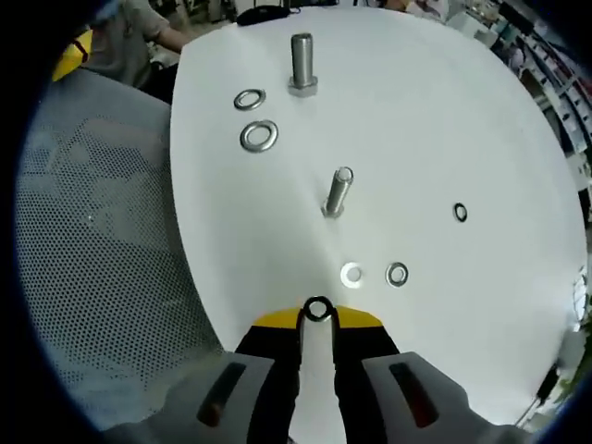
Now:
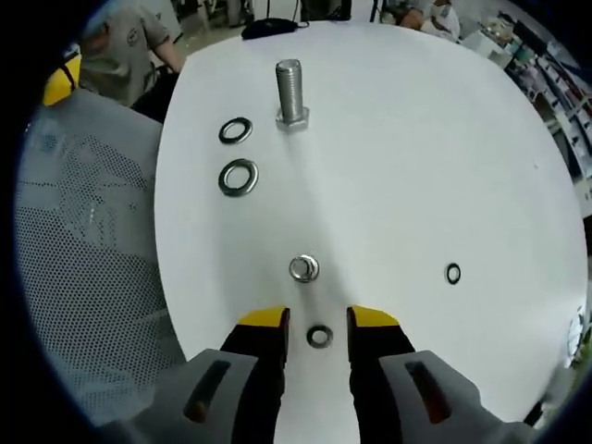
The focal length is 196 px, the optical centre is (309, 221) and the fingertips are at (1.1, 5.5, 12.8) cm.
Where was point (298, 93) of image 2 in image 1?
[309, 62]
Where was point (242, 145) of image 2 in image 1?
[258, 110]
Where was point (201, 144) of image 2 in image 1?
[215, 113]
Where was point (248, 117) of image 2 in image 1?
[259, 87]
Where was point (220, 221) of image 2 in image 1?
[244, 175]
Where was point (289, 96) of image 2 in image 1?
[303, 64]
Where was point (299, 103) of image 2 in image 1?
[310, 71]
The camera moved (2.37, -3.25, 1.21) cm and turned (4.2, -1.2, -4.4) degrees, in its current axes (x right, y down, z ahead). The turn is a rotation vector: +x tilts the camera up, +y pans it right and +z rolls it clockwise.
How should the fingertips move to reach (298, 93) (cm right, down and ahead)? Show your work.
Same point in image 1: (309, 62)
Lens distortion: too large to triangulate
Depth by eye ≈ 13.6 cm
Right of the camera ≈ -0.9 cm
Down from the camera ≈ -10.5 cm
Offset = (right, down, depth) - fingertips = (-0.9, -10.5, 13.6) - (1.1, 5.5, 12.8) = (-2.0, -16.0, 0.8) cm
Between the fingers? no
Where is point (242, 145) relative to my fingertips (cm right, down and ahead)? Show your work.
Same point in image 1: (258, 110)
Lens distortion: noticeable, but triangulation still works here
Without the rotation = (258, 110) rotated by (-4.2, 1.2, 4.4) degrees = (272, 125)
Disparity in x = 272 - 242 = 30 px
Pixels from centre = 272 - 309 = -37 px
Depth = (focal length * move right - pixels from centre * move ahead) / disparity = (196 * 2.37 - (-37) * 1.21) / 30 = (464.52 - (-44.77)) / 30 = 509.29 / 30 = 17.0 cm
Right of the camera ≈ -6.4 cm
Down from the camera ≈ -7.3 cm
Offset = (right, down, depth) - fingertips = (-6.4, -7.3, 17.0) - (1.1, 5.5, 12.8) = (-7.5, -12.8, 4.2) cm
Between the fingers? no
